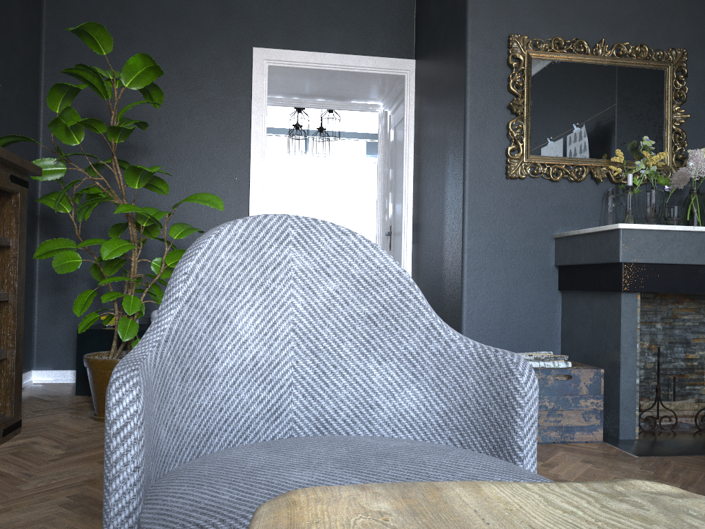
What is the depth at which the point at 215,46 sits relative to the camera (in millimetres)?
4158

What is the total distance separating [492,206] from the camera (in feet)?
10.7

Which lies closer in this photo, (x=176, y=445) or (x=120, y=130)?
(x=176, y=445)

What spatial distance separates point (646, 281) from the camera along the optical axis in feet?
8.99

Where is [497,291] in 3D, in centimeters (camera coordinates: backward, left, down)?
(-325, -77, 9)

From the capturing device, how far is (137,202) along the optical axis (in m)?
4.07

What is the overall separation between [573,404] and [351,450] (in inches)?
77.7

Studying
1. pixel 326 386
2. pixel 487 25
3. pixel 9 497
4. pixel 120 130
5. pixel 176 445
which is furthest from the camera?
pixel 487 25

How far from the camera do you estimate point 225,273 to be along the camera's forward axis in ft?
3.41

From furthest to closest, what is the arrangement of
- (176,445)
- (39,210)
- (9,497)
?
(39,210)
(9,497)
(176,445)

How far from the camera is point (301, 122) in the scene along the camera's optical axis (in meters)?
6.77

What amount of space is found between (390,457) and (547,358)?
218 cm

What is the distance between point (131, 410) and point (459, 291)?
8.77ft

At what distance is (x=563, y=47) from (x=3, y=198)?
2874 mm

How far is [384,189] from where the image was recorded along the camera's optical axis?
524 cm

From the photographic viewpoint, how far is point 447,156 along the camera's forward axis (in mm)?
3536

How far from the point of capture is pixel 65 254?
2976mm

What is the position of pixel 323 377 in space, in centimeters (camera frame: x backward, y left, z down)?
(-112, 5, 19)

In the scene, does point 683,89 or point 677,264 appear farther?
point 683,89

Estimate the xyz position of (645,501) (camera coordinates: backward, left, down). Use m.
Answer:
(-0.39, -0.19, 0.15)

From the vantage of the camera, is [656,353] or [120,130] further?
[656,353]

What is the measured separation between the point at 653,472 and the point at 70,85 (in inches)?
119

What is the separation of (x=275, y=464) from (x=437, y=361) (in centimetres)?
35
